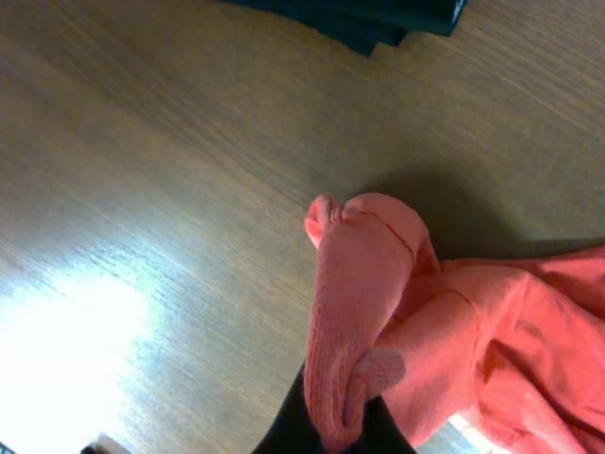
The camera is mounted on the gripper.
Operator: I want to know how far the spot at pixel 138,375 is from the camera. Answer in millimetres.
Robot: around 414 millimetres
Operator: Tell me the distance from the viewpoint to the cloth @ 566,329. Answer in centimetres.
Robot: around 28.9 centimetres
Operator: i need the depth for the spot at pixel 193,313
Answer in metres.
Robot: around 0.393 metres
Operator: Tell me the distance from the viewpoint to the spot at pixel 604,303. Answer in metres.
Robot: around 0.292 metres
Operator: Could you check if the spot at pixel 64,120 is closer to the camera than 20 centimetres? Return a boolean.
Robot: false
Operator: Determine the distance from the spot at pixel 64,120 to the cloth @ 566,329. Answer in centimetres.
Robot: around 48.1 centimetres
